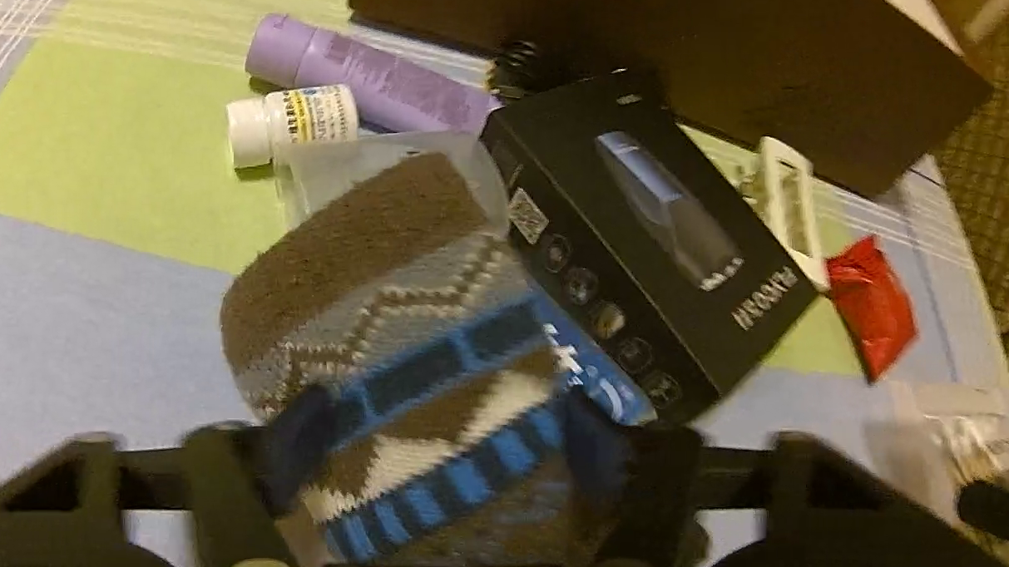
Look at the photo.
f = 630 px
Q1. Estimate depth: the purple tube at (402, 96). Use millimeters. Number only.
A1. 223

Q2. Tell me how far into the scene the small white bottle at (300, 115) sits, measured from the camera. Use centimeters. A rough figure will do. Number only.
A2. 20

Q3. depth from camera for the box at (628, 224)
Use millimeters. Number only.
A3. 189

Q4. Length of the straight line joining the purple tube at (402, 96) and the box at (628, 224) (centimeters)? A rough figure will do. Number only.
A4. 9

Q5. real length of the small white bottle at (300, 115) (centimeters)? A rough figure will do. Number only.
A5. 4

